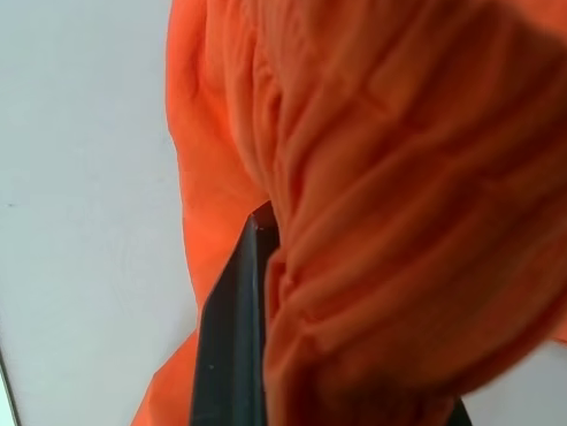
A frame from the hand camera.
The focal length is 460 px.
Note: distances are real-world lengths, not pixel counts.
<question>Straight-line distance, the spot at (x=109, y=223) to the spot at (x=421, y=221)?</question>
<answer>Best guess: 23.2 cm.</answer>
<question>What's the camera's distance to the spot at (x=421, y=221)?</question>
<answer>Approximately 7.1 cm.</answer>
<question>Estimate the real-world distance between the spot at (x=94, y=415) and the spot at (x=422, y=174).</question>
<answer>I get 24.9 cm.</answer>
